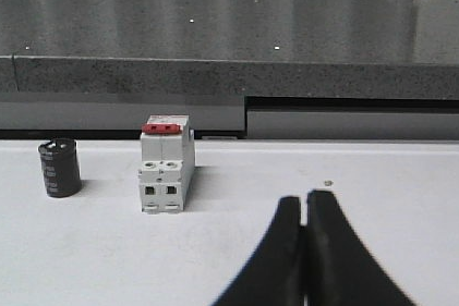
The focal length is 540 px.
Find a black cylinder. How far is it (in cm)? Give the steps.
Location: (58, 168)
Edges: (56, 138), (64, 197)
Apparent size = sqrt((64 - 56)^2 + (197 - 138)^2) = 60 px
True size: about 5.3 cm
Distance from the camera = focal length * true size / apparent size = 540 * 5.3 / 60 = 47.7 cm
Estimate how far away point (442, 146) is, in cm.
59.5
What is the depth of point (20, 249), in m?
0.417
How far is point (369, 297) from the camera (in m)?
0.074
